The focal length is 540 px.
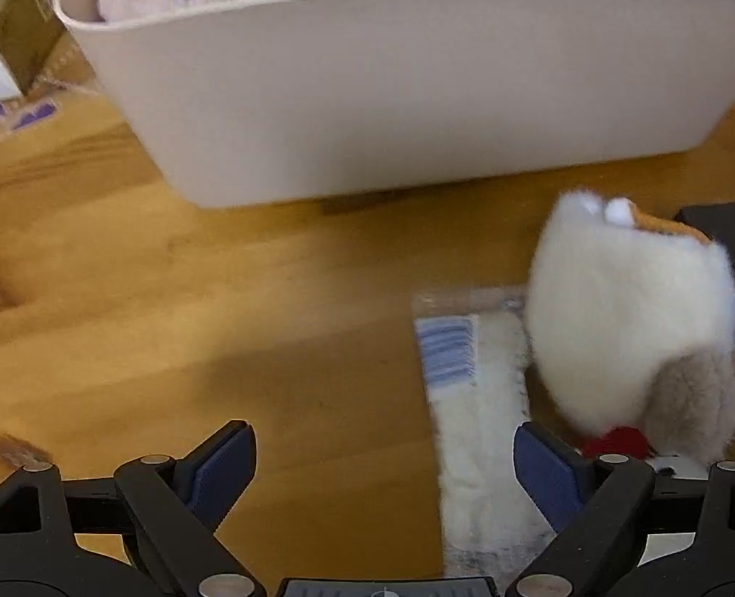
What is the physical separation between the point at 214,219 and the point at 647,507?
8.72 inches

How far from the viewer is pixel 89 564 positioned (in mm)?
61

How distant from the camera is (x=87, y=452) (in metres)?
0.205

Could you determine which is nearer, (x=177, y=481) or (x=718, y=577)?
(x=718, y=577)

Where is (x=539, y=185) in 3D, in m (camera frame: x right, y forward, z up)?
(0.083, 0.246, 0.055)

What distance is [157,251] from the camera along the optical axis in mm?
246

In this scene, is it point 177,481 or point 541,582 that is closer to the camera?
point 541,582

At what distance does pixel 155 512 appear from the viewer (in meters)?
0.079

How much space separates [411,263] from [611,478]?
154 mm

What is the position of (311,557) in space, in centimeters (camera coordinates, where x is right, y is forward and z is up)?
(-2.2, 18.7, -9.8)

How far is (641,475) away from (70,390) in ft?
0.757

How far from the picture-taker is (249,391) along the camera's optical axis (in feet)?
0.694

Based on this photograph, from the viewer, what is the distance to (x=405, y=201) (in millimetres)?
245

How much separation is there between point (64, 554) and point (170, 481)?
1.44 inches

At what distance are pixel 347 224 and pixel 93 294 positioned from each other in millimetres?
130

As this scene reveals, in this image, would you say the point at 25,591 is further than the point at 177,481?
No

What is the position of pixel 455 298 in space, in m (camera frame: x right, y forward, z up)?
(0.037, 0.224, 0.000)

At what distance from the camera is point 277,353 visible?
0.715 feet

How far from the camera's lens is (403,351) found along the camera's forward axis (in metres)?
0.216

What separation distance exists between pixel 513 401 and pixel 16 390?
23.2 centimetres

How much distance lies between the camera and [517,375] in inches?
8.17
